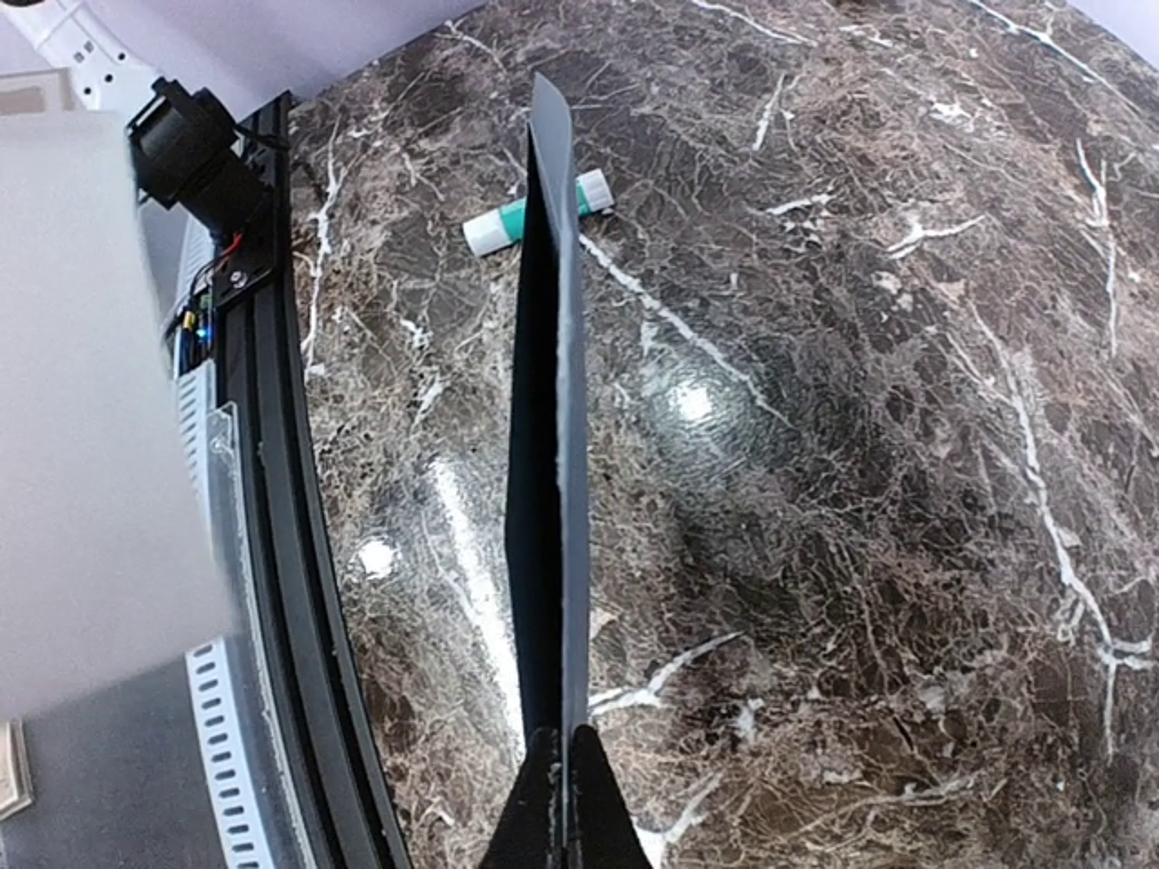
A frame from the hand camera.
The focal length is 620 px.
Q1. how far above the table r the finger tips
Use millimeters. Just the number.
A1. 165

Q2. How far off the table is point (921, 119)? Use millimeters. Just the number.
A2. 0

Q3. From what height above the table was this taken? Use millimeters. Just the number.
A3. 267

